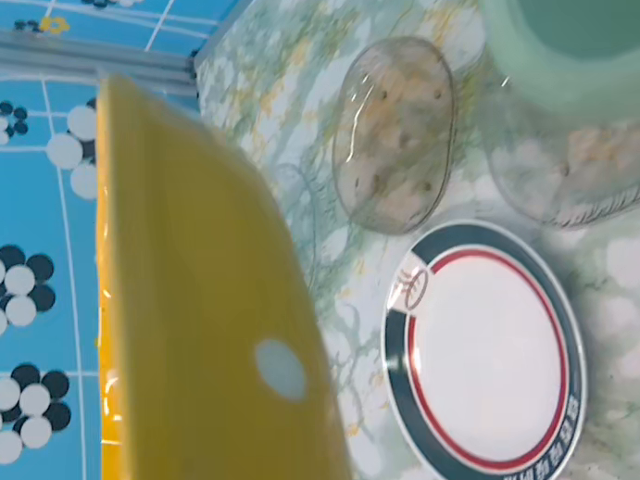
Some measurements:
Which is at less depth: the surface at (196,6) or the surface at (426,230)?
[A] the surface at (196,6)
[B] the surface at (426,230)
[B] the surface at (426,230)

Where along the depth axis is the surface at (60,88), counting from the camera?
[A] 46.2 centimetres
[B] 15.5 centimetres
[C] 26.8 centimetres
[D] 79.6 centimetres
[D] 79.6 centimetres

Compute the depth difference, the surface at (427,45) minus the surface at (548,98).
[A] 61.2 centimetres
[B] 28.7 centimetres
[B] 28.7 centimetres

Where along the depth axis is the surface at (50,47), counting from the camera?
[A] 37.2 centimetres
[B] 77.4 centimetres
[B] 77.4 centimetres

